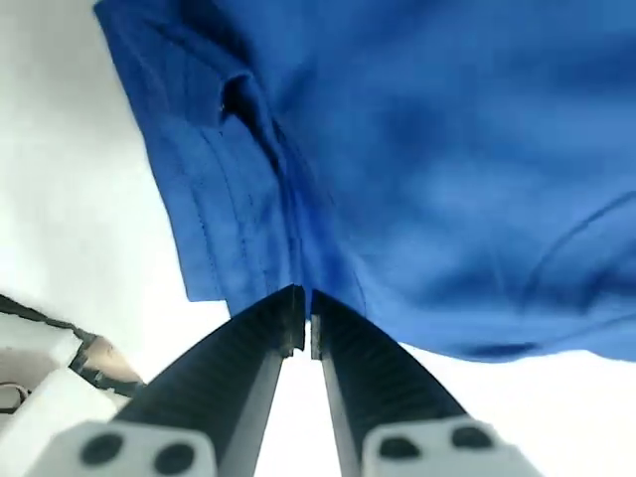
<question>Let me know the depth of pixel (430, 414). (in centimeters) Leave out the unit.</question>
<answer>8.3</answer>
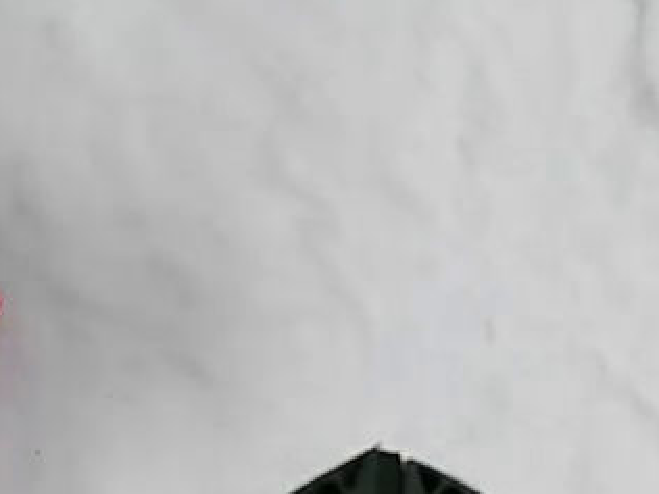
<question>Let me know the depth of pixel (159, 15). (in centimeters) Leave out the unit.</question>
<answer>19.0</answer>
